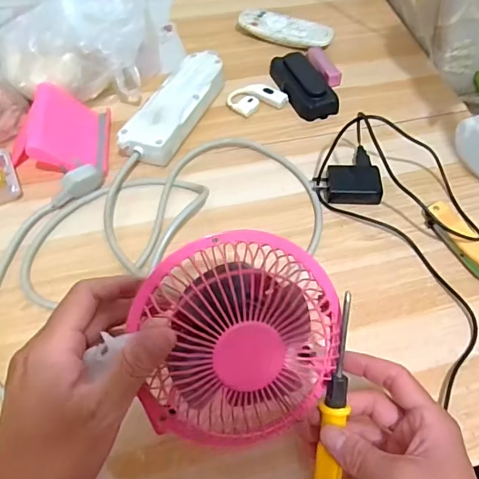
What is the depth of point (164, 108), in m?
0.495
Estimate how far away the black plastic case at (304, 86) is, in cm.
54.6
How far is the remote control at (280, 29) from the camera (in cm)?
60.9
